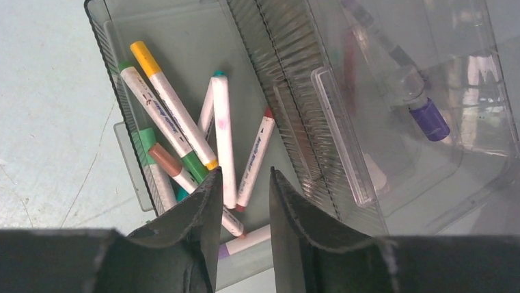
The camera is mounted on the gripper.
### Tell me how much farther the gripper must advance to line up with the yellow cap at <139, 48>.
I'd say 12.9 centimeters.

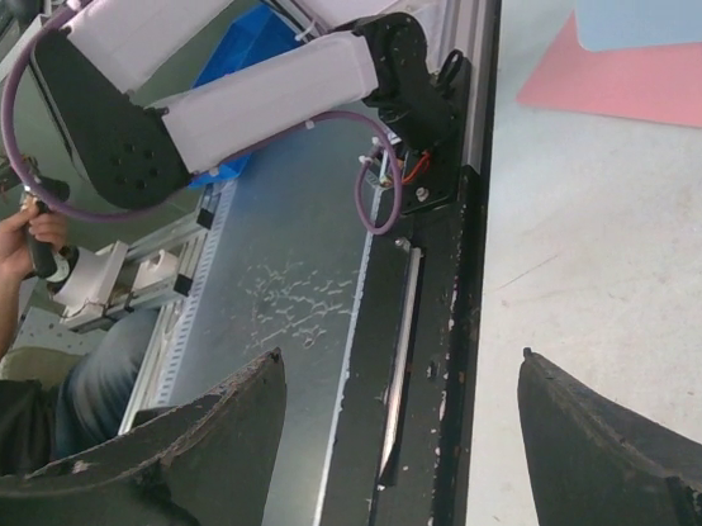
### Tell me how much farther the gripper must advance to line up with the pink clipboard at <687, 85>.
I'd say 32.3 centimeters.

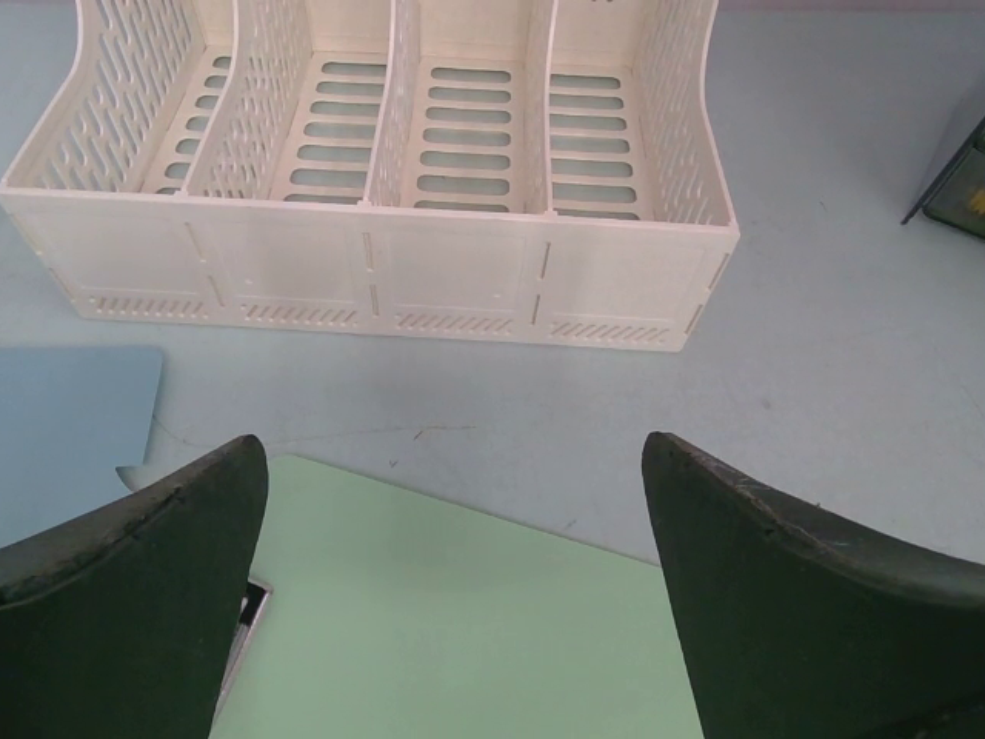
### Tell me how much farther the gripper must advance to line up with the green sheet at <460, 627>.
I'd say 1.2 centimeters.

